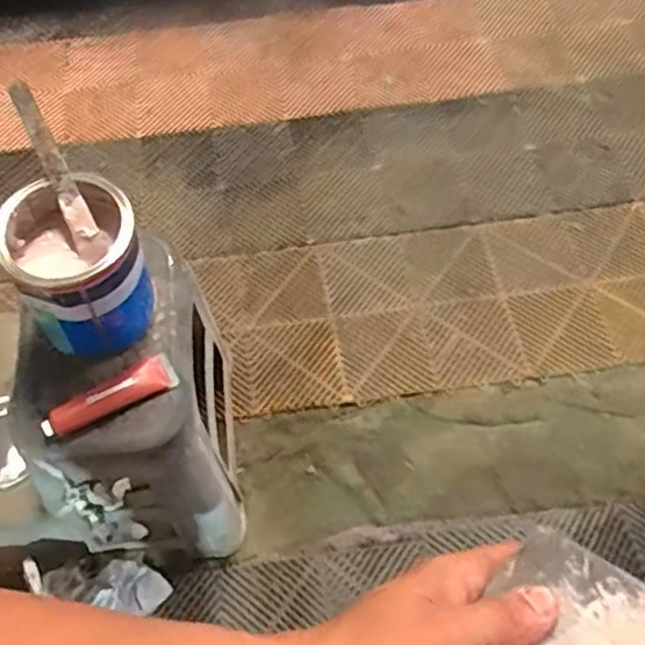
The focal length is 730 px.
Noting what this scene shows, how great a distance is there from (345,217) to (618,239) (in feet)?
2.091

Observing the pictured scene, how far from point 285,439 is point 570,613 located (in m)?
1.189

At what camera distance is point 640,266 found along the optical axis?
175.2 cm

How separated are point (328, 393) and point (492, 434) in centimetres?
34.8

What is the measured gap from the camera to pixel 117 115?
187.0 centimetres

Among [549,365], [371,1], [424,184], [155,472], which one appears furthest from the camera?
[371,1]

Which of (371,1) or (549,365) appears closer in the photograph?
(549,365)

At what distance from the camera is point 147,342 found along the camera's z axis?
982mm

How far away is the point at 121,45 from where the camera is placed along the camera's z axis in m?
2.006

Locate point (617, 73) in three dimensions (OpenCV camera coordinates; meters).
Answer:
(0.794, -0.674, 1.993)

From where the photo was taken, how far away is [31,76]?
188.5 cm

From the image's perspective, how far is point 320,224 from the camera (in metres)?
1.781

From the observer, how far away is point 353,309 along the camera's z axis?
5.506 ft

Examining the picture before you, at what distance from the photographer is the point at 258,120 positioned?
6.308ft

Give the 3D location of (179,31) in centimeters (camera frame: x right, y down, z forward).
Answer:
(-42.6, -86.8, 208.1)

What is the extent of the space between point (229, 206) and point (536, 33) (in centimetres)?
104.2

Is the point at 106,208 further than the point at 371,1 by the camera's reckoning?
No

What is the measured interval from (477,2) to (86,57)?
3.842 ft

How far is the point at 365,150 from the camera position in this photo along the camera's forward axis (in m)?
1.872

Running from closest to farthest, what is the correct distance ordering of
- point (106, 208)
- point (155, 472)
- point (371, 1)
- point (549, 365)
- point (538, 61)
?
point (106, 208) → point (155, 472) → point (549, 365) → point (538, 61) → point (371, 1)

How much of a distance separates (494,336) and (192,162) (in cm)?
85.7

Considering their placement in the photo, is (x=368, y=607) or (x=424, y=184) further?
(x=424, y=184)

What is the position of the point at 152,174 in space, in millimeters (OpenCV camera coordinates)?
(-430, -374, 1797)
